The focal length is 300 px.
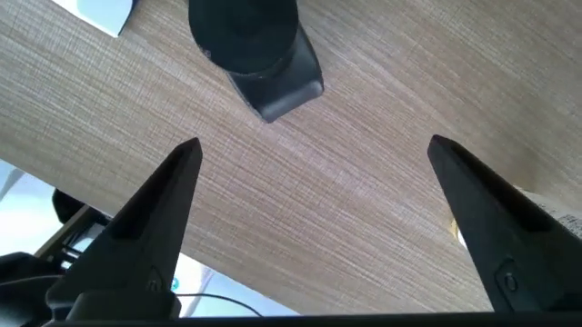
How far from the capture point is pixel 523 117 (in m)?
0.23

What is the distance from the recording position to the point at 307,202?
23.6 centimetres

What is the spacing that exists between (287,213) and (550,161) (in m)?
0.21

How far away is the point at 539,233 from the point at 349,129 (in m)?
0.16

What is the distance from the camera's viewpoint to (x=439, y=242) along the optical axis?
0.25 metres

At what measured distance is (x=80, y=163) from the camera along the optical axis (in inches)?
8.85

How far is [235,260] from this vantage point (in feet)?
0.81

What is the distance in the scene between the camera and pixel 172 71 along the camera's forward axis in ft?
0.70

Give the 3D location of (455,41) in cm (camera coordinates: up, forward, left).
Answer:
(8.8, 21.2, -11.7)

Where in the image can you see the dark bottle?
(257, 45)

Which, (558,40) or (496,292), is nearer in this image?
(496,292)

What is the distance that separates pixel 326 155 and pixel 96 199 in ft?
0.59

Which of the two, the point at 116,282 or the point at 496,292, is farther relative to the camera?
the point at 496,292

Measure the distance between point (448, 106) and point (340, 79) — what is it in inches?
3.31

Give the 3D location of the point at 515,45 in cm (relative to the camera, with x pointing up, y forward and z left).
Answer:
(8.5, 21.4, -16.1)

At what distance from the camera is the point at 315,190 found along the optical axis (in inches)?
9.21

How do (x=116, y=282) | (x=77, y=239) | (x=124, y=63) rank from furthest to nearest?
(x=77, y=239), (x=124, y=63), (x=116, y=282)

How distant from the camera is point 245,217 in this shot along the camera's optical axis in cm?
23.8
